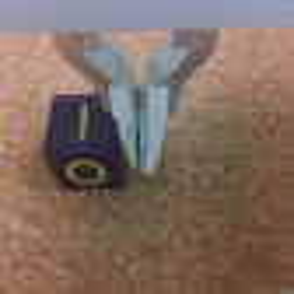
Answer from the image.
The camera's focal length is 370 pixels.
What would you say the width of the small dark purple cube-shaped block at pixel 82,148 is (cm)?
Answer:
About 3.1 centimetres.
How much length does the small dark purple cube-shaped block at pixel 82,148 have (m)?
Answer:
About 0.045 metres.
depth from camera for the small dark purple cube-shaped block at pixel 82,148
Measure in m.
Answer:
About 0.160 metres.
